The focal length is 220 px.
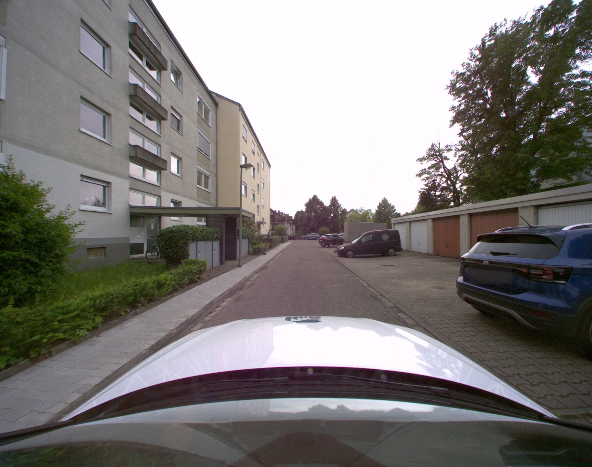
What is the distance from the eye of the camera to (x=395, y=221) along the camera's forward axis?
62.7 ft

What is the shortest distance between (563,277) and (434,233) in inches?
483

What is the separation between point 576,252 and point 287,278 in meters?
6.12

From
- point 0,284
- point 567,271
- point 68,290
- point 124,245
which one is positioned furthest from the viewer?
point 124,245

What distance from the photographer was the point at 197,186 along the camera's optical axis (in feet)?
54.3

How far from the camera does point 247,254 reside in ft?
47.5

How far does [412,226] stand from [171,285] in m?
16.0

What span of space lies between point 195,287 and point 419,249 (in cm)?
1467

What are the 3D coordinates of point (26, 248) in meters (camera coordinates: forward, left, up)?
(3.29, 4.05, -0.24)

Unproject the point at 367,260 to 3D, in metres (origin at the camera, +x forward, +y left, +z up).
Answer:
(12.53, -3.79, -1.58)

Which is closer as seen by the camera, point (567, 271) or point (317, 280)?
point (567, 271)

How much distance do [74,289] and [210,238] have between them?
4.51 metres

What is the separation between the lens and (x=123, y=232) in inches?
381

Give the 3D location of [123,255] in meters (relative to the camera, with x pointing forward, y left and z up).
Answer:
(9.66, 7.69, -1.00)

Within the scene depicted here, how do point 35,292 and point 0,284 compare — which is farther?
point 35,292

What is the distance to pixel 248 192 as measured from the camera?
23638mm

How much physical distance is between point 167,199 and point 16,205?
10584 millimetres

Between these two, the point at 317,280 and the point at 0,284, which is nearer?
the point at 0,284

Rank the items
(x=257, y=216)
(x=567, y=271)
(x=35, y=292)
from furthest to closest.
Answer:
(x=257, y=216)
(x=35, y=292)
(x=567, y=271)

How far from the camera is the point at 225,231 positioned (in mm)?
10157

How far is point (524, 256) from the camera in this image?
2.89m

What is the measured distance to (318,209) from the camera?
5654cm

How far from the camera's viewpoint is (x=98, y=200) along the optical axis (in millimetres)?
8904
